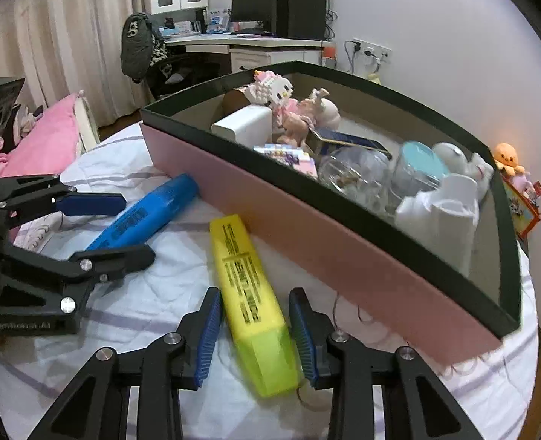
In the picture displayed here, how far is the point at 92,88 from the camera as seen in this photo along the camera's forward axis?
1.471 metres

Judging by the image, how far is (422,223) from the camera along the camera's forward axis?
0.361 ft

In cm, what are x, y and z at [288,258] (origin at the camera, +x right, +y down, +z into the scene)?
(1.0, 2.2, 13.4)

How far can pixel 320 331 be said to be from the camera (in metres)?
0.081

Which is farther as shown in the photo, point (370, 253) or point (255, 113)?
point (255, 113)

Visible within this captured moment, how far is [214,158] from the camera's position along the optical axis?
121 millimetres

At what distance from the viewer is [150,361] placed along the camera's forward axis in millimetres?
56

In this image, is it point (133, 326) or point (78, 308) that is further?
point (133, 326)

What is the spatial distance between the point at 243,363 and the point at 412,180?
152mm

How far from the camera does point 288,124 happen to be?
17.6cm

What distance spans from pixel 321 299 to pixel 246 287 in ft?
0.136

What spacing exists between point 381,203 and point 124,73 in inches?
73.65

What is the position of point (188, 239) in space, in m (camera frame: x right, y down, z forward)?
(-0.051, 0.012, 0.138)

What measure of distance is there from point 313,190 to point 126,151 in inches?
8.25

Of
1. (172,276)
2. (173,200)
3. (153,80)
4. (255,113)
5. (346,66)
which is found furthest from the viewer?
(153,80)

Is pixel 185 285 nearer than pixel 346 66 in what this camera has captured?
Yes

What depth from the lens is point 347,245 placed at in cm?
9.5

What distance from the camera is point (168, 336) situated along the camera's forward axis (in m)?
0.070

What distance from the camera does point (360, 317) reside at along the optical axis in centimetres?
11.2

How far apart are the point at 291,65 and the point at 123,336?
13.33 inches

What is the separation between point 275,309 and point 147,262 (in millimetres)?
80

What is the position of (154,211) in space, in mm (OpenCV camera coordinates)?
(-73, -6, 135)

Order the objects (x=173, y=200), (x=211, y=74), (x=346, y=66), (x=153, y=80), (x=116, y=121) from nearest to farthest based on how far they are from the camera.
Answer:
(x=173, y=200) < (x=346, y=66) < (x=153, y=80) < (x=211, y=74) < (x=116, y=121)
